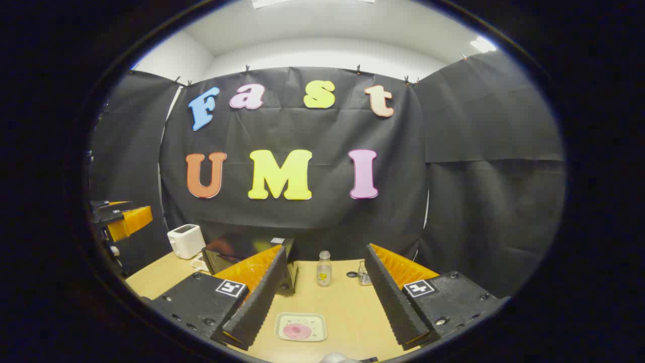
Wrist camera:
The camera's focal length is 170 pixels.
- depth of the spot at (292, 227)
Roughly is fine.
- 87 cm.
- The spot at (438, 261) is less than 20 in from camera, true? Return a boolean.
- False
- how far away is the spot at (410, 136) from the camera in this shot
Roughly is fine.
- 95 cm.
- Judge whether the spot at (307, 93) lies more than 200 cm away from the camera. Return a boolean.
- False
